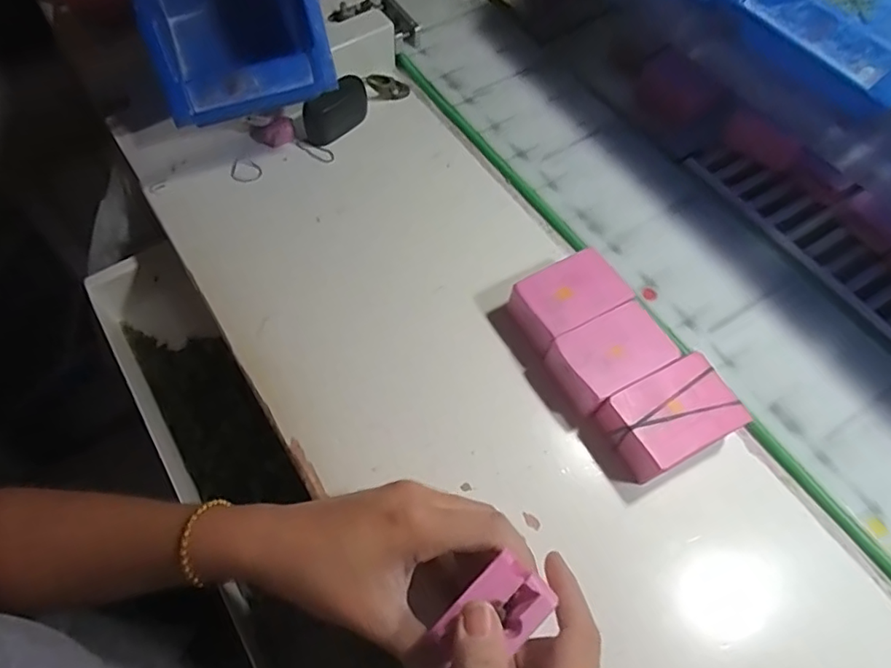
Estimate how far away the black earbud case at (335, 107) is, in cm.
47.0
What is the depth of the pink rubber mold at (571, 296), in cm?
38.6
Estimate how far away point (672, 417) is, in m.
0.334
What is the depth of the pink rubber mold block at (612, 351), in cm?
36.8
